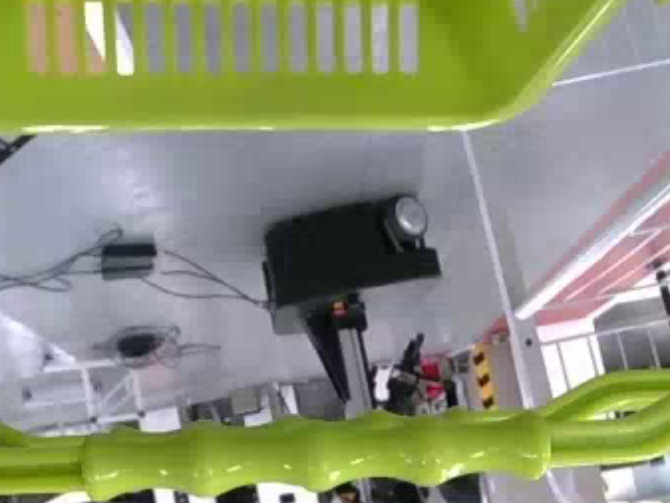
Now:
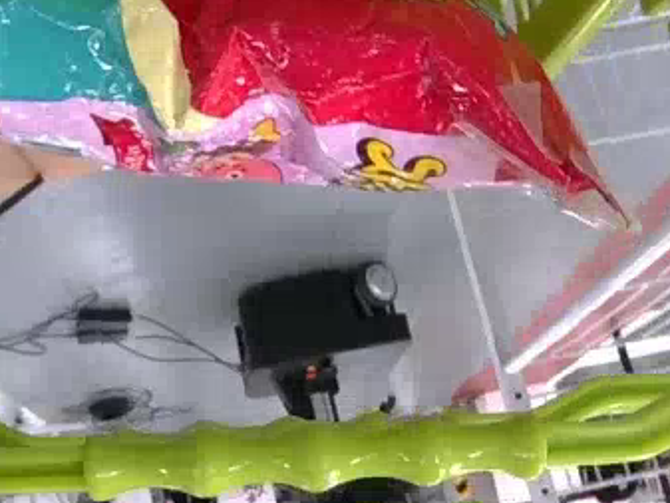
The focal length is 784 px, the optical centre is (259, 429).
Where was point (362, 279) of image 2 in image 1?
[392, 213]
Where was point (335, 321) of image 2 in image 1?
[363, 255]
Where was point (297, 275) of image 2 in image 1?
[325, 209]
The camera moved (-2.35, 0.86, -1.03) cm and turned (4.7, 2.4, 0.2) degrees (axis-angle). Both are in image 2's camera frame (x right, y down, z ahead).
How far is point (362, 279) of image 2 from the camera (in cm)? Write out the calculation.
Match in image 1: (392, 213)
Lens distortion: small
Corrected for the turn = (392, 213) rotated by (-4.7, -2.4, -0.2) degrees = (356, 282)
Disparity in x = 356 - 362 = -6 px, too small to triangulate
Depth by eye ≈ 275.7 cm
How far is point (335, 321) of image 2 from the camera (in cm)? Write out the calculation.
Match in image 1: (363, 255)
Lens distortion: small
Corrected for the turn = (363, 255) rotated by (-4.7, -2.4, -0.2) degrees = (328, 322)
Disparity in x = 328 - 335 = -7 px, too small to triangulate
Depth by eye ≈ 274.2 cm
